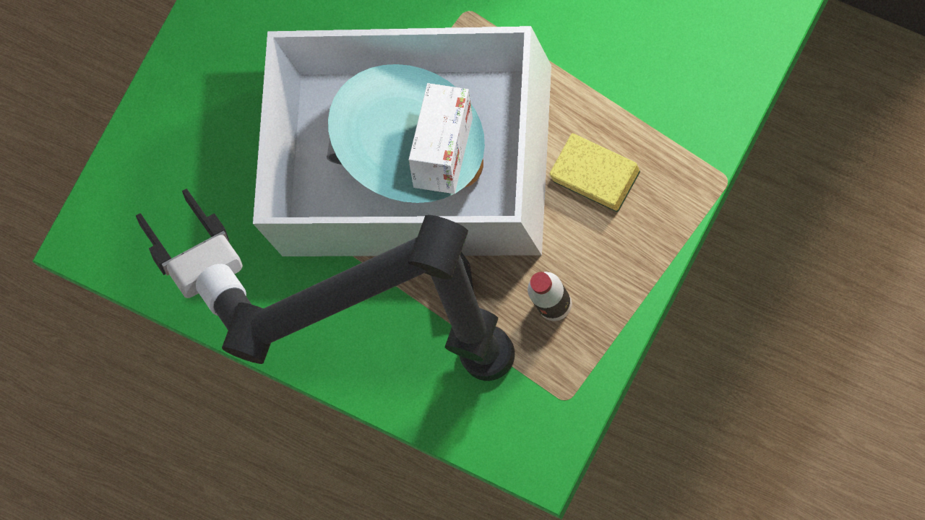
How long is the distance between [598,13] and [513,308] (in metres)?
0.477

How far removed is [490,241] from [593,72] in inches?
12.76

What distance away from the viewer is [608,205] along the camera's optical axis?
470.0cm

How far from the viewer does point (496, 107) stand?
480.0cm

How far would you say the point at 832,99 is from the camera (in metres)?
5.668

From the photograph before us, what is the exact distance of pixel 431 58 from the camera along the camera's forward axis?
4777mm

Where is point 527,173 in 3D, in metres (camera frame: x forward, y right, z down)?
(4.616, 0.095, -0.126)

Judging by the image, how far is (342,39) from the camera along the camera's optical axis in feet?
15.472

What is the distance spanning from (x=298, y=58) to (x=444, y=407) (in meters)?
0.582

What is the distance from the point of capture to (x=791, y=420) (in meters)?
5.517

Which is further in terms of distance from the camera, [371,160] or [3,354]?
[3,354]

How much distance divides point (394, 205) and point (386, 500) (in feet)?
3.216

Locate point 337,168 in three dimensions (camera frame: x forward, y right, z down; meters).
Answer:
(4.824, -0.191, -0.139)

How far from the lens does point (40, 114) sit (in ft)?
19.608

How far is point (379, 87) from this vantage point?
15.478 ft

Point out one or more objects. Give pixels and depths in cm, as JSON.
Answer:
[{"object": "bottle", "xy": [549, 296], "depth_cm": 459.8}, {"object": "box", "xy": [441, 138], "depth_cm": 458.2}]

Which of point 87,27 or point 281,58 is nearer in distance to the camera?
point 281,58

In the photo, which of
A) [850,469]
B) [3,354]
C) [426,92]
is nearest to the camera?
[426,92]
